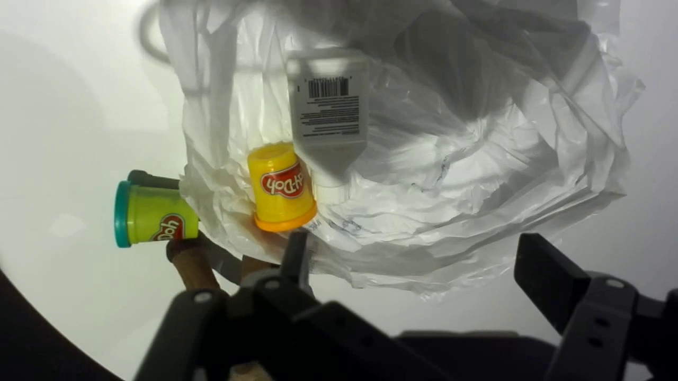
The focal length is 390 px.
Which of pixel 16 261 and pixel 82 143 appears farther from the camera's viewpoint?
pixel 16 261

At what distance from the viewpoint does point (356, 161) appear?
0.308 meters

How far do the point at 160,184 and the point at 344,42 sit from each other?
7.20 inches

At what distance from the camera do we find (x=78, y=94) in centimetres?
27.4

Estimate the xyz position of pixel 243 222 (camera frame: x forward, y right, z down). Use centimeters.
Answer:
(29.9, -7.5, 2.3)

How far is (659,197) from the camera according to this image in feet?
1.435

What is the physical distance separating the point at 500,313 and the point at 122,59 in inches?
19.01

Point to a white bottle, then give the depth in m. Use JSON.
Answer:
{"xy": [328, 117], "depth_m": 0.272}

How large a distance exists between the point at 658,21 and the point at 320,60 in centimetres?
28.8

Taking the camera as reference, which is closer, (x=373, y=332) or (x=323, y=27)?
(x=373, y=332)

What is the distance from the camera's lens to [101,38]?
258 mm

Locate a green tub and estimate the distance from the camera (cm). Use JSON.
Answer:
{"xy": [151, 212], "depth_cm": 28.0}

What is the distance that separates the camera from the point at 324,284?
1.346 feet

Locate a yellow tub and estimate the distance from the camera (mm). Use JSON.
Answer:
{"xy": [280, 186], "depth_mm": 288}

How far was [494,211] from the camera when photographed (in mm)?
369

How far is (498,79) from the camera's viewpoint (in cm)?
30.4

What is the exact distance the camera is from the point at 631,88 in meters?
0.318

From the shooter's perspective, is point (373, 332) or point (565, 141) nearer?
point (373, 332)

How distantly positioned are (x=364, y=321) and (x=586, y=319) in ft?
0.172

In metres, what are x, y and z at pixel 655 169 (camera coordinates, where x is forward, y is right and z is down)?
(0.412, 0.333, -0.026)
